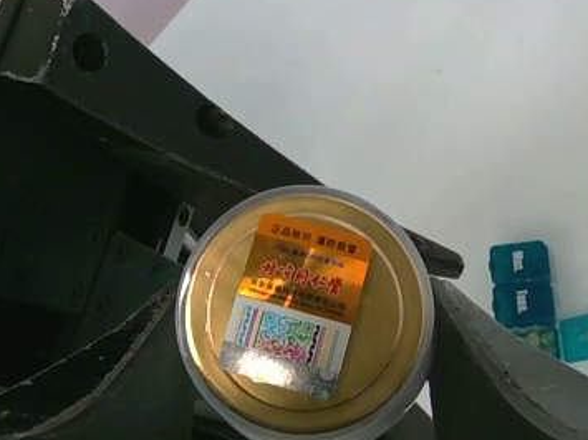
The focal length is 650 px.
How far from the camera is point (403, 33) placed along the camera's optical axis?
0.583m

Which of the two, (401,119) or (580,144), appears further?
(401,119)

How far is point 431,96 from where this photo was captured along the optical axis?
1.794ft

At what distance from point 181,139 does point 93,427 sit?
8.8cm

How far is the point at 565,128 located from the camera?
0.482 meters

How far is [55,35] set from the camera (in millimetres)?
127

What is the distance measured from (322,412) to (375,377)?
0.010 meters

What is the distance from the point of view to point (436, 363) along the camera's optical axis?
11.8 cm

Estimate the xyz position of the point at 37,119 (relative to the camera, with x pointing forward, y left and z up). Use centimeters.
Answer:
(14.2, 5.5, 2.2)

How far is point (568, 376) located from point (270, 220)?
56mm

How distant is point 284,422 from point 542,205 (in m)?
0.409

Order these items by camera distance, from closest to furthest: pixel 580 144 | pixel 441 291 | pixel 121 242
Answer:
pixel 441 291
pixel 121 242
pixel 580 144

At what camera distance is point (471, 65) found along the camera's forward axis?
1.769 feet

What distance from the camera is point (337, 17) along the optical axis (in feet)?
2.055

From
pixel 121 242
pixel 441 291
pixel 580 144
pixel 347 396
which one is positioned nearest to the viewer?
pixel 347 396

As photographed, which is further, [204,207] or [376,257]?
[204,207]

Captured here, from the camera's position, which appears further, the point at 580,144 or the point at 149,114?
the point at 580,144

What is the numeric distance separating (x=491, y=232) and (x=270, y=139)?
0.758ft

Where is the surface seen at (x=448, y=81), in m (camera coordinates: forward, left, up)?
(0.544, -0.131, 0.117)

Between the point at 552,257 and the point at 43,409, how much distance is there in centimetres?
43.1

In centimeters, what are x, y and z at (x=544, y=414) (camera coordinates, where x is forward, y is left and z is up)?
(7.2, -2.8, -2.2)

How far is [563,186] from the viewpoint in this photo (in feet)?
1.531

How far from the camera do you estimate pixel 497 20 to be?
1.782ft
